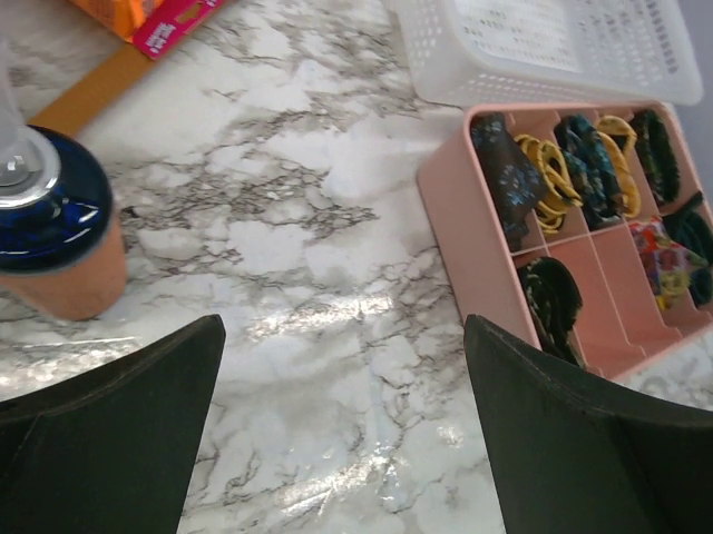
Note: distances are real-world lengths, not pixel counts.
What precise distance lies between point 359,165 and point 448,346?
17.4 centimetres

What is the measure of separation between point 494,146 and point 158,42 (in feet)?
0.804

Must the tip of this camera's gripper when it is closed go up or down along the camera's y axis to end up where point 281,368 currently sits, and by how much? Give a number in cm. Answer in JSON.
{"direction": "down", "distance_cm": 5.0}

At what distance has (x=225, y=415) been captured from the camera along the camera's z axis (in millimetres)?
287

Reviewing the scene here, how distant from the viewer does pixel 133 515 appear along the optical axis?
9.2 centimetres

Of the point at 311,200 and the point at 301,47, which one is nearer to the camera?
the point at 311,200

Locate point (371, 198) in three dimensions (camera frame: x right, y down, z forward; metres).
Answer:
(0.010, -0.063, 0.375)

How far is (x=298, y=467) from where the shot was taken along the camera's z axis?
0.981 ft

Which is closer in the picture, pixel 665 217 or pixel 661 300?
pixel 661 300

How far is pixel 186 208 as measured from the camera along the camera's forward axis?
307mm

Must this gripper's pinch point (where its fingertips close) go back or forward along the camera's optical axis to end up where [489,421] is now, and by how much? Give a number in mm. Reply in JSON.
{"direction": "back", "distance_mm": 25}

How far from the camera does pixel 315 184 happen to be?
35.6 cm

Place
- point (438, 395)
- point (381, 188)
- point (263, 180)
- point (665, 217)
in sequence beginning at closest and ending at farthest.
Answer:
point (263, 180), point (438, 395), point (381, 188), point (665, 217)

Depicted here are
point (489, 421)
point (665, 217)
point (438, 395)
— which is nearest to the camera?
point (489, 421)

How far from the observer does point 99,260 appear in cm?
18.1

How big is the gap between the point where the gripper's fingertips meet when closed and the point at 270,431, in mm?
181

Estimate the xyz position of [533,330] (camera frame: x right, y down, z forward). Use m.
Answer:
(0.122, 0.041, 0.306)

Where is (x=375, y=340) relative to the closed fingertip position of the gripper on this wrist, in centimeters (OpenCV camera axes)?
(1.9, 3.6, 19.7)

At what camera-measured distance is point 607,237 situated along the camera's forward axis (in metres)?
0.408

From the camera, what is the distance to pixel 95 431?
79mm

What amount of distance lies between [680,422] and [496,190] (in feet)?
0.894

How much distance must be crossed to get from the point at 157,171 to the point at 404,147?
214 mm

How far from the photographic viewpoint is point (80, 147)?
0.528 ft

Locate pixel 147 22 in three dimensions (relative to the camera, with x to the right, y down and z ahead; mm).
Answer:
(-144, -170, 294)

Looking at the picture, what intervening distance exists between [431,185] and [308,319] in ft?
0.517

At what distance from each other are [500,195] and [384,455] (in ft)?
0.692
